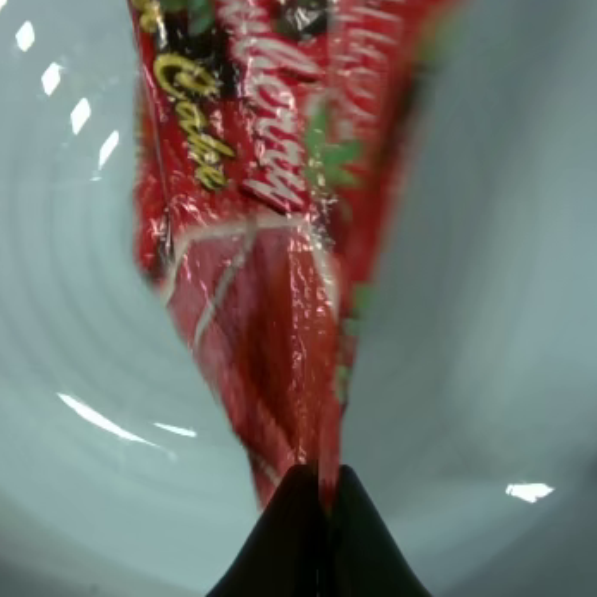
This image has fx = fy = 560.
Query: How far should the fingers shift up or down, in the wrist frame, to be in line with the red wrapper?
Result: 7 cm up
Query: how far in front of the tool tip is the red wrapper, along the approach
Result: 1 cm
